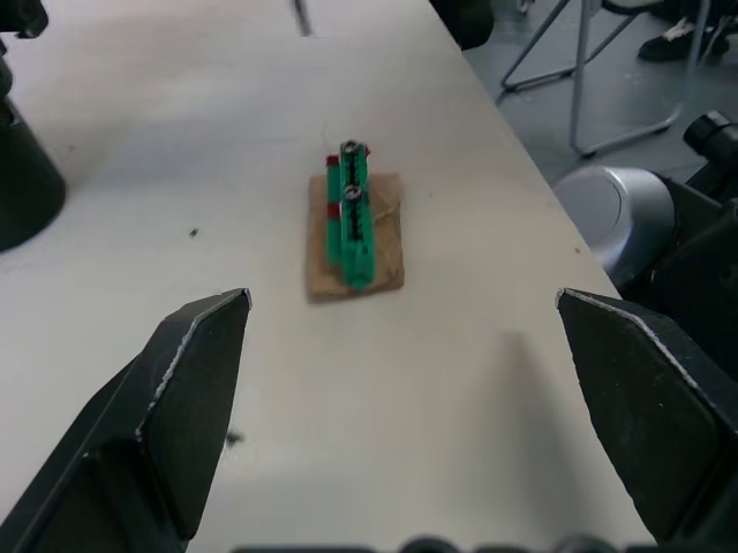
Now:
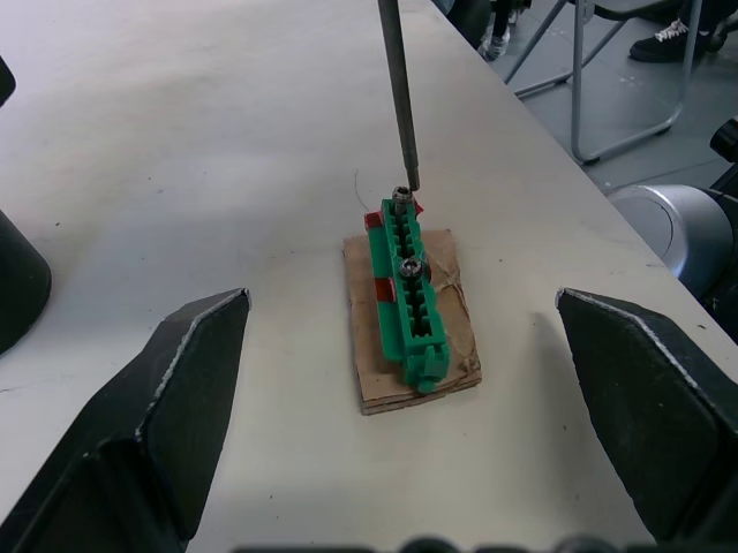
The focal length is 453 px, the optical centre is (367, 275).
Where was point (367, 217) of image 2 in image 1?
[328, 158]
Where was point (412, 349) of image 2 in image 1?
[347, 251]
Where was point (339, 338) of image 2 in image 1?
[297, 248]
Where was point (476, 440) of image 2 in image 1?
[392, 324]
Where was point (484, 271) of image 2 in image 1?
[421, 207]
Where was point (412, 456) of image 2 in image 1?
[341, 332]
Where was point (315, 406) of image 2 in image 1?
[272, 294]
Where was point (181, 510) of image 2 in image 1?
on the gripper
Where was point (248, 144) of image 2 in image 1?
[239, 97]
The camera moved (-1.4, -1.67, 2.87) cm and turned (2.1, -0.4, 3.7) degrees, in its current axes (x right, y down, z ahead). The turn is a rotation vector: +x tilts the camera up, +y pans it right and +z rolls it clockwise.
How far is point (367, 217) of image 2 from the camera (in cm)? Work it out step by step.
In image 1: (328, 158)
Lens distortion: small
Without the rotation = (328, 158) rotated by (-2.1, 0.4, -3.7) degrees = (325, 178)
Shift in x = 325 - 367 = -42 px
Pixels from centre = 325 - 367 = -42 px
Depth = (focal length · move right - pixels from centre · move ahead) / shift = (453 · (-1.4) - (-42) · 2.87) / (-42) = (-634.2 - (-120.54)) / (-42) = -513.66 / (-42) = 12.2 cm
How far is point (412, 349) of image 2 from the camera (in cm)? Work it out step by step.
In image 1: (347, 251)
Lens distortion: small
Without the rotation = (347, 251) rotated by (-2.1, 0.4, -3.7) degrees = (349, 269)
Shift in y = 269 - 349 = -80 px
Pixels from centre = 269 - 275 = -6 px
Depth = (focal length · move down - pixels from centre · move ahead) / shift = (453 · (-1.67) - (-6) · 2.87) / (-80) = (-756.51 - (-17.22)) / (-80) = -739.29 / (-80) = 9.2 cm
